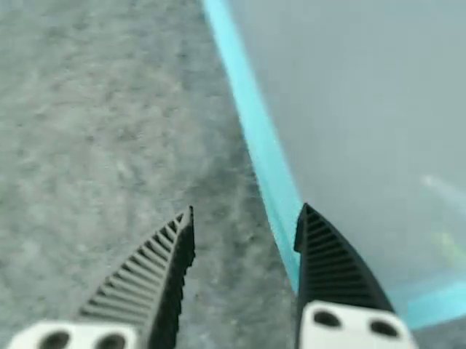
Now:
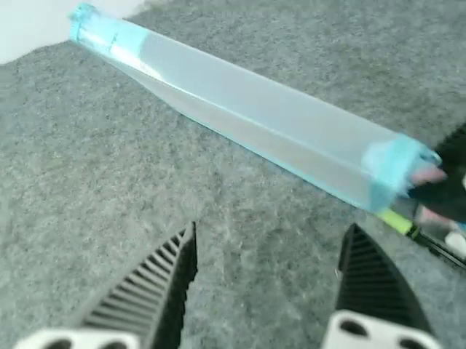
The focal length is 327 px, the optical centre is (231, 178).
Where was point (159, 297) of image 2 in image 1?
on the gripper
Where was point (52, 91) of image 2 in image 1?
out of view
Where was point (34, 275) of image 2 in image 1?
out of view
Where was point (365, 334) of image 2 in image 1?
on the gripper
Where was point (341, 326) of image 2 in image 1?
on the gripper
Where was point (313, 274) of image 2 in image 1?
hidden
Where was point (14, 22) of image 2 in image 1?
out of view
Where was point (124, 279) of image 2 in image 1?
on the gripper
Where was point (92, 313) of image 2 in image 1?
on the gripper
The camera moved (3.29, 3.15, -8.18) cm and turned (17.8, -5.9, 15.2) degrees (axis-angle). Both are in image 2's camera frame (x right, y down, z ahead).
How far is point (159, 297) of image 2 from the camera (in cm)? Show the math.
Match in image 1: it moves with the camera, so can't triangulate
Depth by eye ≈ 8.8 cm
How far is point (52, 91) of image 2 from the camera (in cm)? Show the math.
Match in image 1: out of view, so can't triangulate
Depth by eye ≈ 31.8 cm
